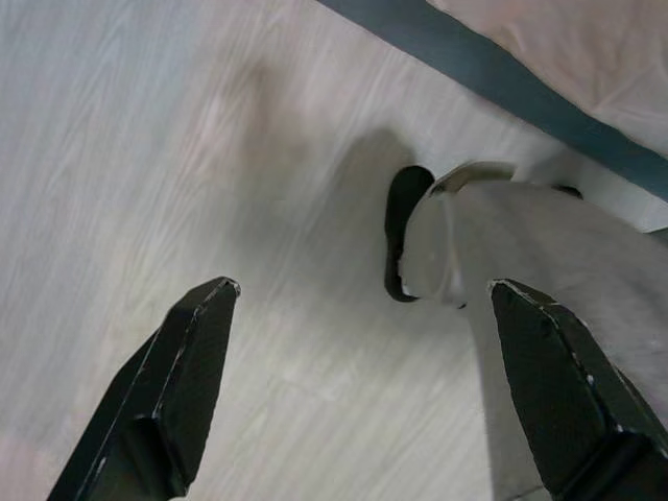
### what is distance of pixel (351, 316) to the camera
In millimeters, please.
Approximately 642 mm.

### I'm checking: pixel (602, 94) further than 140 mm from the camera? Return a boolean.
True

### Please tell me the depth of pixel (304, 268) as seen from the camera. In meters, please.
About 0.625 m from the camera.

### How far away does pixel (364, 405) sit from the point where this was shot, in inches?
About 26.6 in.

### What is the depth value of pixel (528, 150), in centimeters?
Close to 58.7 cm.

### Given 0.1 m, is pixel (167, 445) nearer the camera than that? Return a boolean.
True

